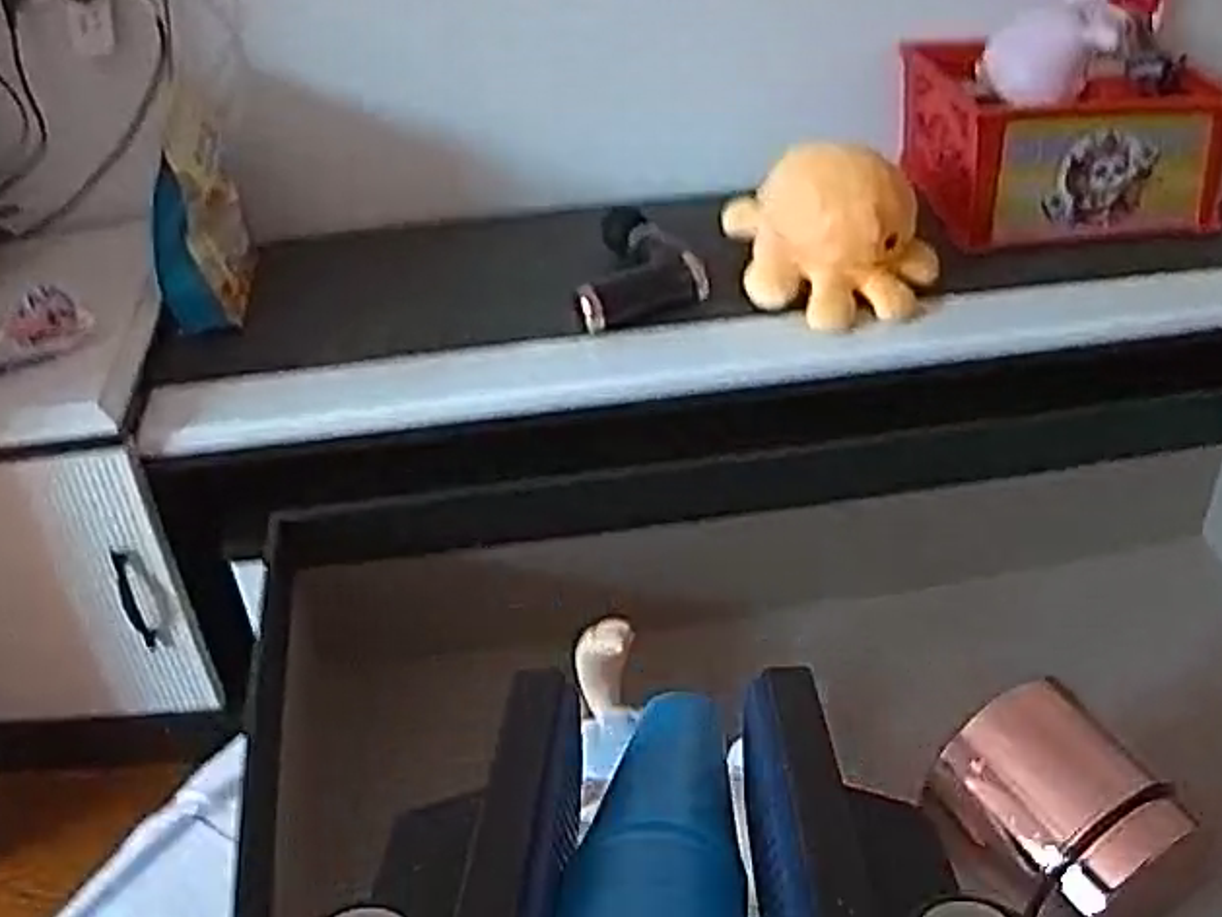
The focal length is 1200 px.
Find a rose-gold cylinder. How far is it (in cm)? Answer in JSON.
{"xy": [1065, 820], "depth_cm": 22.2}
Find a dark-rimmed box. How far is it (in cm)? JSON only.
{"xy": [735, 500], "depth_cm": 31.3}
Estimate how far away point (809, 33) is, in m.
1.25
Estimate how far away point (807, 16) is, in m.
1.25
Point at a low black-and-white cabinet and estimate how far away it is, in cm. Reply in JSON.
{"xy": [735, 325], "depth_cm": 108.1}
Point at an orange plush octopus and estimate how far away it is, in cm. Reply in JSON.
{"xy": [842, 237], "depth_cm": 106.2}
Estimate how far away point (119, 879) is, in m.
0.26
